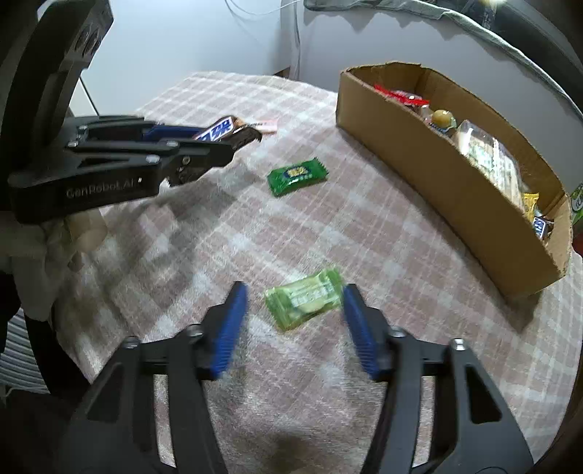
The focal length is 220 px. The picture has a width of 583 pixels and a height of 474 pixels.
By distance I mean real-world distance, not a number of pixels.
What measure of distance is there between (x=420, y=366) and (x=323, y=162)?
17.2 cm

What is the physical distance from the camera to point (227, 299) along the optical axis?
100 mm

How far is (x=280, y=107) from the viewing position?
0.795ft

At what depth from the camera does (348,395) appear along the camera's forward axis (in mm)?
99

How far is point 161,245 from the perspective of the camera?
15.0 centimetres

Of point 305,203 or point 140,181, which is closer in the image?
point 140,181

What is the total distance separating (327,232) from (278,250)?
3.6 centimetres

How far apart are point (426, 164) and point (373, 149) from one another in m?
0.061

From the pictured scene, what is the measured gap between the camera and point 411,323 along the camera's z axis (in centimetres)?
11.9

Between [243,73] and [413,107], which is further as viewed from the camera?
[243,73]

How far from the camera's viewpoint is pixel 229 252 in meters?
0.148

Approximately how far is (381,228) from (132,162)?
0.158m

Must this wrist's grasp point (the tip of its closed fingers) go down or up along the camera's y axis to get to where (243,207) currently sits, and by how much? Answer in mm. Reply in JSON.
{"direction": "up", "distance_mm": 54}

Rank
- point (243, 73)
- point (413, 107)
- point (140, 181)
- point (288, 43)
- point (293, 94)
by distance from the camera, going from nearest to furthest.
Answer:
point (140, 181) → point (413, 107) → point (293, 94) → point (243, 73) → point (288, 43)

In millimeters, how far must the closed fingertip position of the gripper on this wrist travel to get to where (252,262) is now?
35

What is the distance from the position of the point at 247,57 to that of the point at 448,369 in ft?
2.292

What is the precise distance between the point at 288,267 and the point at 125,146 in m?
0.121

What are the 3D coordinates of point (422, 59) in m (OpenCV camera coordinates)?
(0.350, -0.460, 0.396)

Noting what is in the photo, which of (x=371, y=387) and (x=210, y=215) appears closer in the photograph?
(x=371, y=387)

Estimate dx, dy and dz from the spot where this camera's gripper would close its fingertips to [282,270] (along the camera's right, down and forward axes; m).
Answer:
(-0.007, -0.011, 0.013)

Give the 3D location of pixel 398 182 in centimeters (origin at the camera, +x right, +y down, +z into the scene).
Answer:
(9.2, -4.2, 17.8)

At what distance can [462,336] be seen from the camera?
0.359 ft

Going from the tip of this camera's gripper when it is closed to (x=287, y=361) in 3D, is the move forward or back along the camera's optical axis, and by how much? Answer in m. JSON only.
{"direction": "back", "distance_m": 0.018}

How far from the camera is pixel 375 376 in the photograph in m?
0.062

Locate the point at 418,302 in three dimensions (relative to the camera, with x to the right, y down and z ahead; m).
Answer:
(0.083, 0.047, 0.126)

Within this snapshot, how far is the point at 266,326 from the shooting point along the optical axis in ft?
0.400

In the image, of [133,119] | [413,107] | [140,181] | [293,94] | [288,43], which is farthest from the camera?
[288,43]
